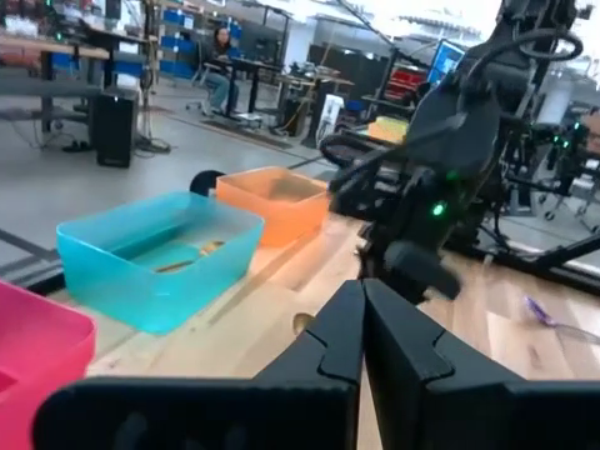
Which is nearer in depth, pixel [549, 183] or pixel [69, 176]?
Pixel [549, 183], I think.
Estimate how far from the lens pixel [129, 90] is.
It's roughly 3.66 m from the lens.
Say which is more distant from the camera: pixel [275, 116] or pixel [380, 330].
I'd go with pixel [275, 116].
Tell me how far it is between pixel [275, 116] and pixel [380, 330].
Looks like 5.52 m.
